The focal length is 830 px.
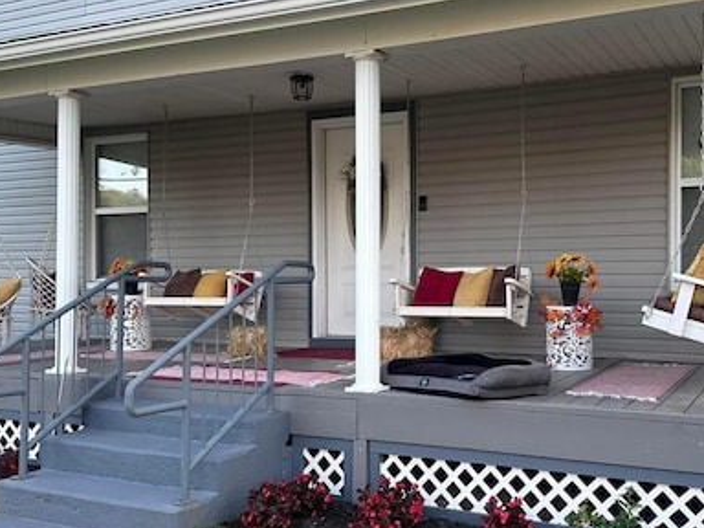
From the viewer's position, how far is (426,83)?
20.9 ft

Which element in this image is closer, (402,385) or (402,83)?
(402,385)

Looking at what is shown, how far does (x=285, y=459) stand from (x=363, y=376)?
671 millimetres

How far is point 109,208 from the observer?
8.66 meters

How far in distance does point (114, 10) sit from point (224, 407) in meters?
5.11

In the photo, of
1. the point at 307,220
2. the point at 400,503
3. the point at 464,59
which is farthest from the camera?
the point at 307,220

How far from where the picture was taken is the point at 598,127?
6090mm

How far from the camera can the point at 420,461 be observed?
4.54 m

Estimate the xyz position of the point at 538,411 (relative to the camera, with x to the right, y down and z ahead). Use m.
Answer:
(0.94, 0.74, 4.13)

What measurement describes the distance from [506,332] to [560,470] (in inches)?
93.1

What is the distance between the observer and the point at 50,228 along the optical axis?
8.97 meters

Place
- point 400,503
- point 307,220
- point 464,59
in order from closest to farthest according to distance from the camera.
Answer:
point 400,503 → point 464,59 → point 307,220

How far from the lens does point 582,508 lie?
13.3 ft

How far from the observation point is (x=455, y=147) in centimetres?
671

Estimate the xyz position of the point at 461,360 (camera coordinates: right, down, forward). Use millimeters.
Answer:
(643, 566, 4862)

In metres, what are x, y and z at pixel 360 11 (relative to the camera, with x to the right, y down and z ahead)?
(0.05, -1.37, 4.59)

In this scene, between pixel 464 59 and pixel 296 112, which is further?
pixel 296 112

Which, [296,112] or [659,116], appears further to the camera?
[296,112]

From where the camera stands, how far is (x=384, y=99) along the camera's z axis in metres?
6.96

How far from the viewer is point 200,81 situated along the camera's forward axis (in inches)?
227

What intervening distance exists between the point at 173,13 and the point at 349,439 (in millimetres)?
2790

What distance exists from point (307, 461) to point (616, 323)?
2.61 meters

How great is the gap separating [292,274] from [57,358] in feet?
7.60
